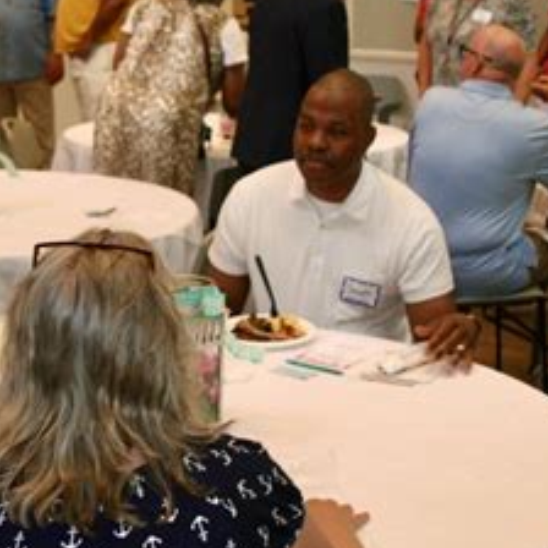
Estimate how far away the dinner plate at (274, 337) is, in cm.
290.8
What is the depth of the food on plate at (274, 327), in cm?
299.4
